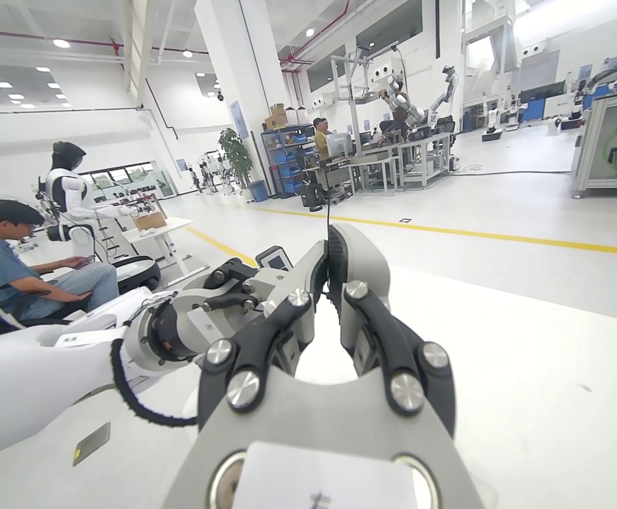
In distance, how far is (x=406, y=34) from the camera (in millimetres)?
5337

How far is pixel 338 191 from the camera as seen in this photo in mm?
4562

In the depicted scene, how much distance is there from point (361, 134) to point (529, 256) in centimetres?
374.8

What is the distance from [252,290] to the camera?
0.160 meters

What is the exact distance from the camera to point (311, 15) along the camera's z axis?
541.2 cm

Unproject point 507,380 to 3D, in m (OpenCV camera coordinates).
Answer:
(0.279, 0.219, 0.332)

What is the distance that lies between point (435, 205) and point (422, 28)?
508.2 centimetres

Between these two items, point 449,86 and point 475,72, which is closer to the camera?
point 449,86

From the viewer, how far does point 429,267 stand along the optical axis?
5.751ft

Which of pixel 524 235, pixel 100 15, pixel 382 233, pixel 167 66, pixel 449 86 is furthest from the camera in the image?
pixel 167 66

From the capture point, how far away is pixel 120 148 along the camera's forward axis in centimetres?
592.4

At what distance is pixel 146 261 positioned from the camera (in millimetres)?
2445

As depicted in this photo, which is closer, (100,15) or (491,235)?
(491,235)

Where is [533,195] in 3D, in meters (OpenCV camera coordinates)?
(2.446, -0.500, 2.541)

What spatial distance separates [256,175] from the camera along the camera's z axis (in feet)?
18.123

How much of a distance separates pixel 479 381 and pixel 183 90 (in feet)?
28.846

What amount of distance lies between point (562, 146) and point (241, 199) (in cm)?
723.6
